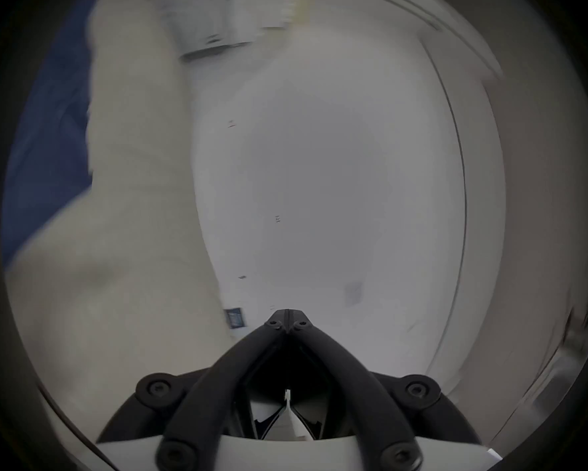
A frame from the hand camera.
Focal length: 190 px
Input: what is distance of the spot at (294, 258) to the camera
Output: 1241 mm
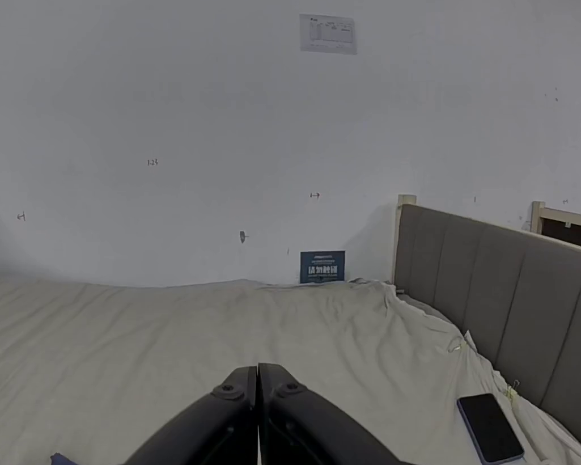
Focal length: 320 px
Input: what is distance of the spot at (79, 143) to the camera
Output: 1049 mm
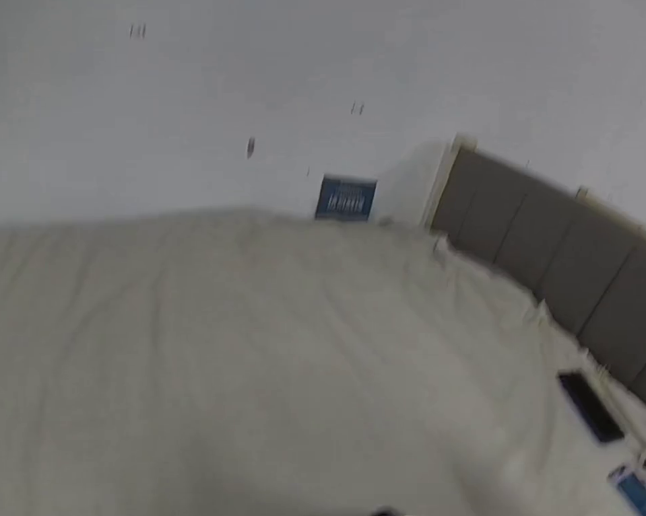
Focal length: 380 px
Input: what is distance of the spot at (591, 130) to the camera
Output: 1365 mm
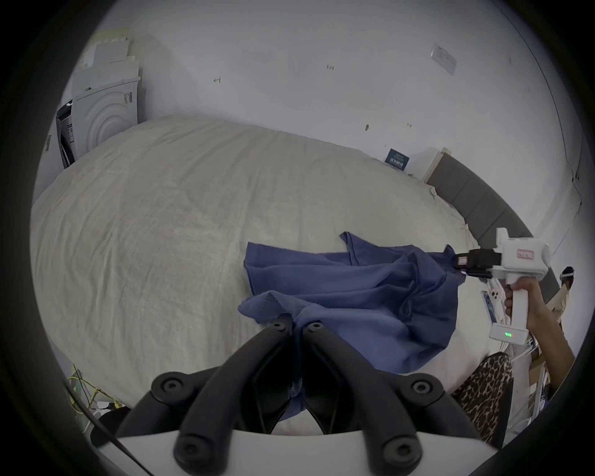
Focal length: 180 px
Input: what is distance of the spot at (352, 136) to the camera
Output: 971 mm
